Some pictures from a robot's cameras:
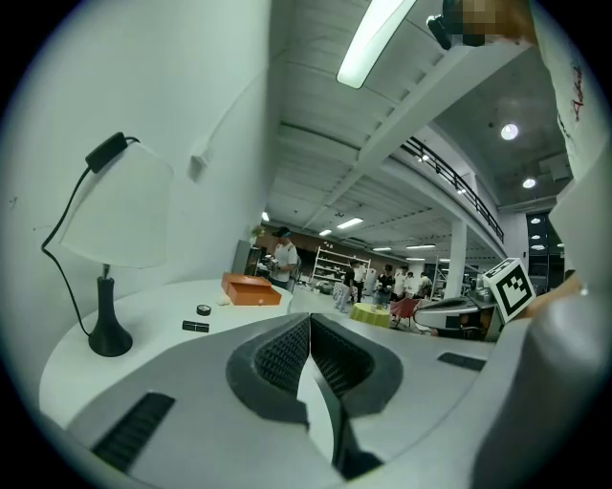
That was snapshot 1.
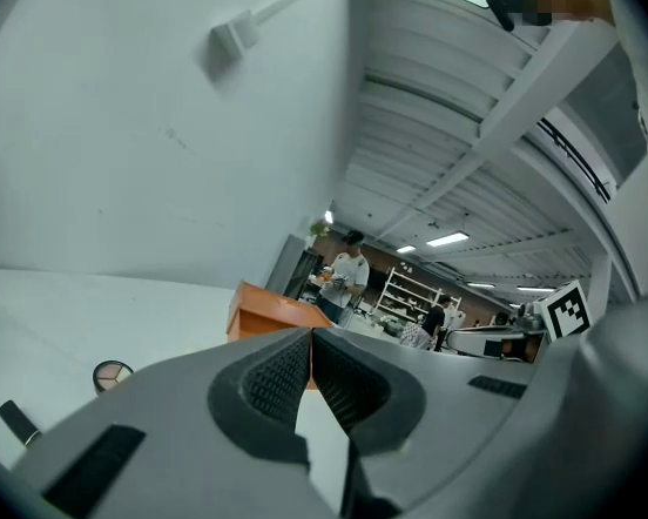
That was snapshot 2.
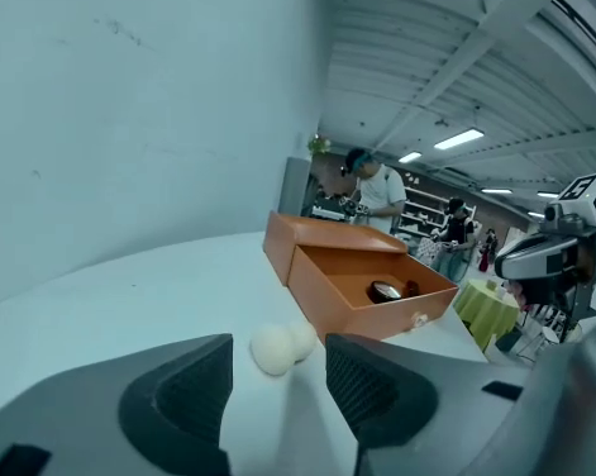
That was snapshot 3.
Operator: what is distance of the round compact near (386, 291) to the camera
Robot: 26.5 cm.
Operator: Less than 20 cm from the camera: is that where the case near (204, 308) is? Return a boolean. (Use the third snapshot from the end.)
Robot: False
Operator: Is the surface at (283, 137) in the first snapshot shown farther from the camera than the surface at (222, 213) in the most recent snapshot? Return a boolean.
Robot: True
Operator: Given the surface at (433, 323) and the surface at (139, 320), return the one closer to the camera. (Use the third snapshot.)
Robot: The surface at (139, 320).
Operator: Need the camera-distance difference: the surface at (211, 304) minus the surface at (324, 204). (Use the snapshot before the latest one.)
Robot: -139.8 cm.
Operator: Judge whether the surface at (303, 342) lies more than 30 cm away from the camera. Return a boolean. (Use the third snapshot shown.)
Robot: False
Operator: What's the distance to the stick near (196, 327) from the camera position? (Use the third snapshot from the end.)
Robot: 29.6 cm.
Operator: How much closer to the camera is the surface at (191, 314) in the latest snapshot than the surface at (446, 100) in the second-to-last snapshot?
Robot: 81.5 cm.
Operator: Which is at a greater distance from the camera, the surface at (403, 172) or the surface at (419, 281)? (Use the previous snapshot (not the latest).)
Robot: The surface at (419, 281).
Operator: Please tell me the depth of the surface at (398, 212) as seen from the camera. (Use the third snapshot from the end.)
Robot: 313.2 cm.
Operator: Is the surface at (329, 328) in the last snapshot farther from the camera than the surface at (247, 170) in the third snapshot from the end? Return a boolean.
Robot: False
